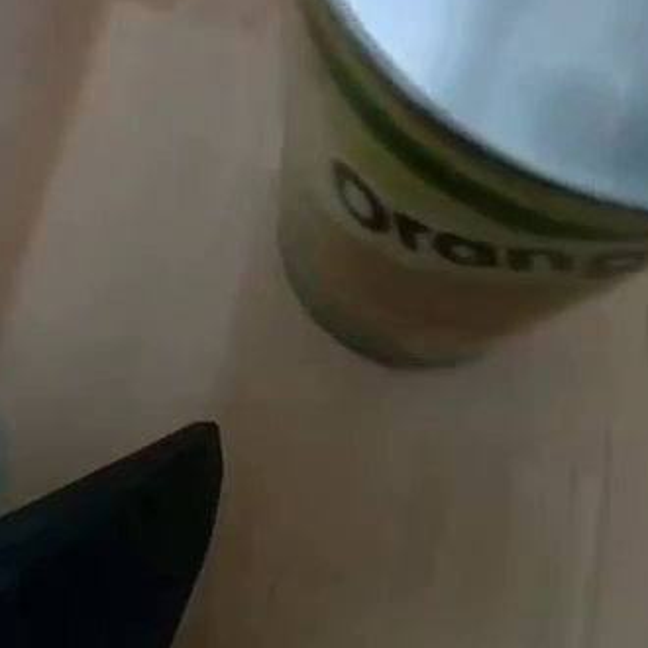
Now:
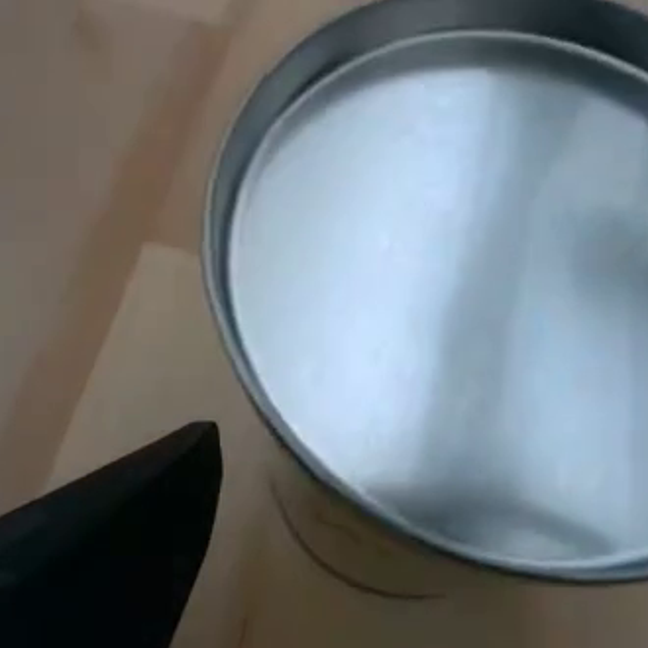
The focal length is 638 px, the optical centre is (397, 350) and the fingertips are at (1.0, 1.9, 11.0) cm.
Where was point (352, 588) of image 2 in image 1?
[358, 355]
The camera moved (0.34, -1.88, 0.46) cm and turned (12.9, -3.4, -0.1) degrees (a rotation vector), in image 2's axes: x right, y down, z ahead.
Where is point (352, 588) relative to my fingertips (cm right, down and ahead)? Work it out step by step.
Match in image 1: (358, 355)
Lens distortion: small
Corrected for the turn = (358, 355) rotated by (-12.9, 3.4, 0.1) degrees = (395, 501)
Disparity in y = 501 - 588 = -87 px
Pixels from centre = 501 - 350 = 151 px
Depth = (focal length * move down - pixels from centre * move ahead) / disparity = (638 * (-1.88) - 151 * 0.46) / (-87) = (-1199.44 - 69.46) / (-87) = -1268.9 / (-87) = 14.6 cm
Right of the camera = (x - centre x) * depth / focal length = (352 - 397) * 14.6 / 638 = -1.0 cm
Down from the camera = (y - centre y) * depth / focal length = (588 - 350) * 14.6 / 638 = 5.4 cm
From the fingertips = (right, down, depth) - fingertips = (-1.0, 5.4, 14.6) - (1.0, 1.9, 11.0) = (-2.0, 3.5, 3.6) cm
Between the fingers? no
